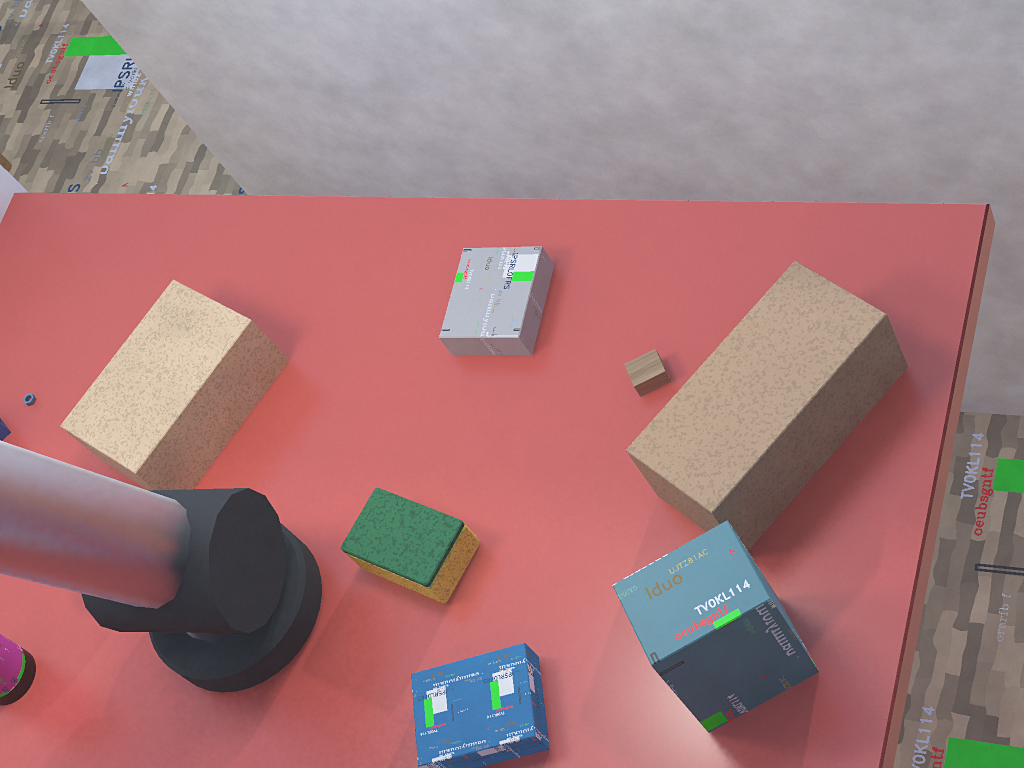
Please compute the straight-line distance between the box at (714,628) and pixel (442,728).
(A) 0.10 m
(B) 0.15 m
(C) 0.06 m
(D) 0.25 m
D
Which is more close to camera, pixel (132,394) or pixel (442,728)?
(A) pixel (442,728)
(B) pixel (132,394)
A
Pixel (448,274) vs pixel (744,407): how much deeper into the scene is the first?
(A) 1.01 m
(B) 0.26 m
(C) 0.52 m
B
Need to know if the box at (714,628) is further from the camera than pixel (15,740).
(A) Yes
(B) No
B
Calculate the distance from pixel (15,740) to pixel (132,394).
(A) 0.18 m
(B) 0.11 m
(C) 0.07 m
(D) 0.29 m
D
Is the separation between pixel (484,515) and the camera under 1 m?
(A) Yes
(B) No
B
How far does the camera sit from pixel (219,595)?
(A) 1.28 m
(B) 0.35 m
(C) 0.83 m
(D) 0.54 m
A
